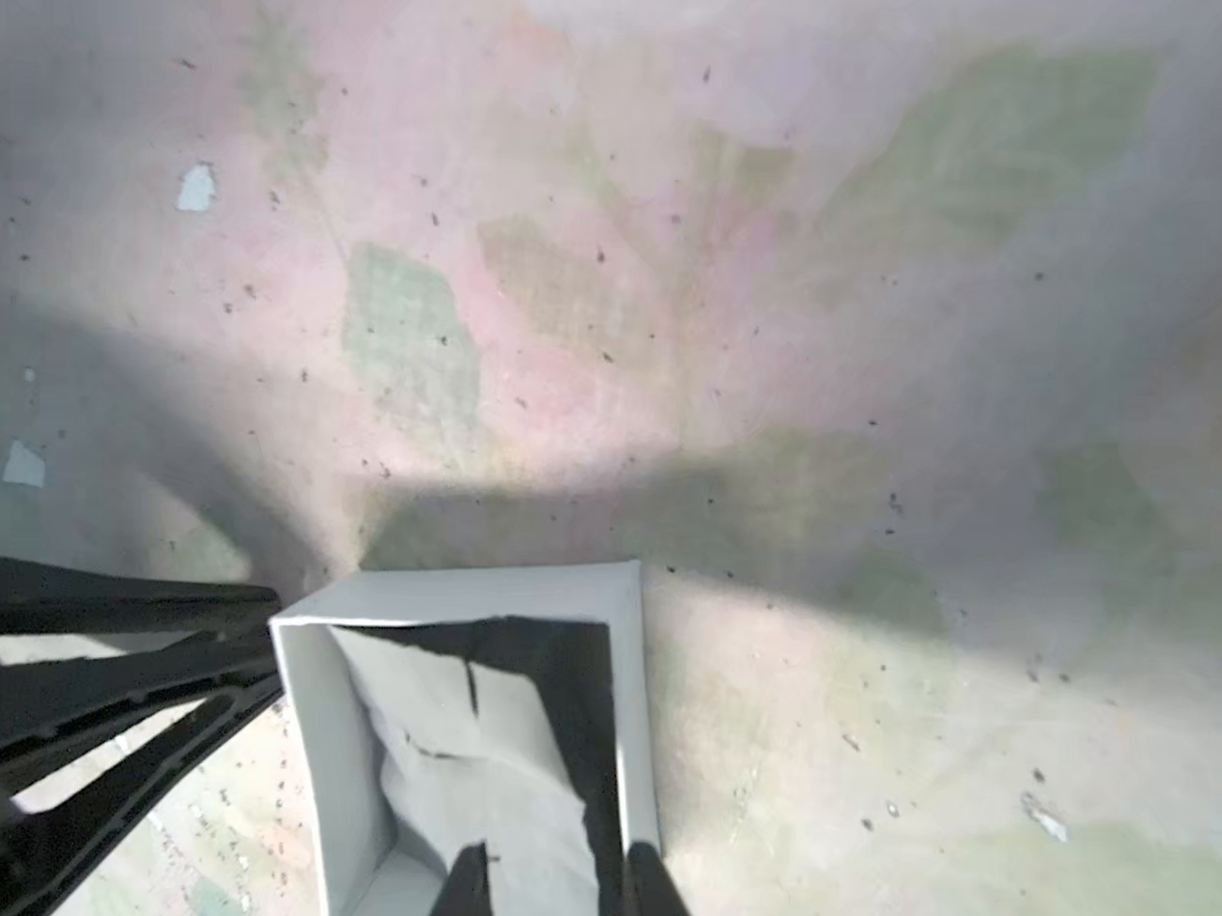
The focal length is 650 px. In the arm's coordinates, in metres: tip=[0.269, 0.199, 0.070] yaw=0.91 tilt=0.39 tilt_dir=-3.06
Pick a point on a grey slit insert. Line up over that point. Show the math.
Grey slit insert: at (478, 754)
Going straight down, the gripper lands at: (616, 686)
Gap right in the image ≈ -0.022 m
Gap up in the image ≈ -0.002 m
Image right, in the arm's axes = (cos(yaw), sin(yaw)) = (cos(0.91), sin(0.91)) = (0.614, 0.790)
Image up, in the arm's axes = (-sin(yaw), cos(yaw)) = (-0.790, 0.614)
Move = gap right × image right + gap up × image up = -0.022 × (0.614, 0.790) + (-0.002) × (-0.790, 0.614) = (-0.012, -0.019) m
Goal = tip + move = (0.269, 0.199) + (-0.012, -0.019) = (0.257, 0.180) m
Distance to move = √((-0.012)² + (-0.019)²) = 0.022 m
Lined up already (within 0.02 m)? 0.022 ≥ 0.02, so no
